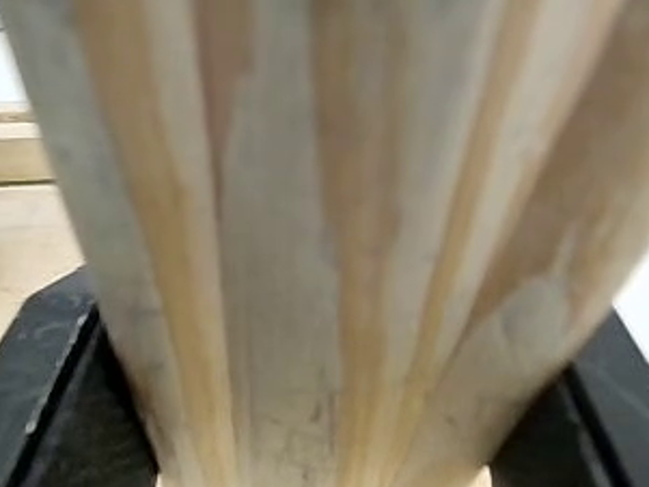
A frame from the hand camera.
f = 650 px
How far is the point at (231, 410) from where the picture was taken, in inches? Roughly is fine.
3 in
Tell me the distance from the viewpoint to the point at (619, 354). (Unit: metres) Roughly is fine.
0.06 m
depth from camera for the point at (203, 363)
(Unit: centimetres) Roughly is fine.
6 cm
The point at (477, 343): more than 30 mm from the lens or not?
yes
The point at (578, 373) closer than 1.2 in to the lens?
no
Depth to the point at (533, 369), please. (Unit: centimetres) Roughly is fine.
6 cm
